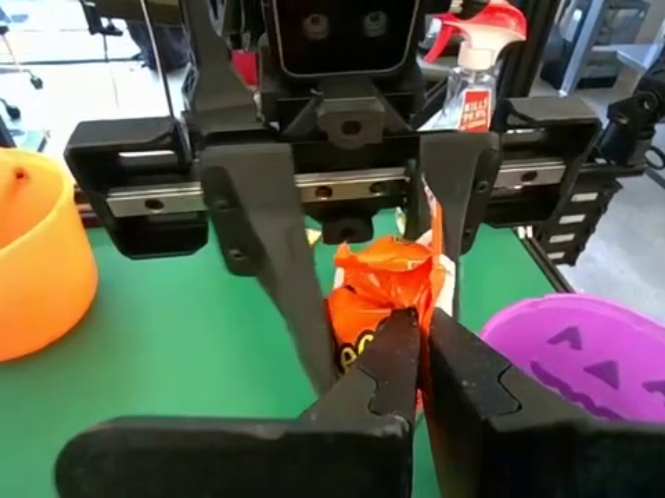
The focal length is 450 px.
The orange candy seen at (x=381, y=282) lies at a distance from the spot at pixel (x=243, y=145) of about six centimetres.
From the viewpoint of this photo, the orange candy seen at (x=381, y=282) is twelve centimetres away.
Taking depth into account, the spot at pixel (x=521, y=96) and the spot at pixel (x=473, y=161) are forty-six centimetres apart.
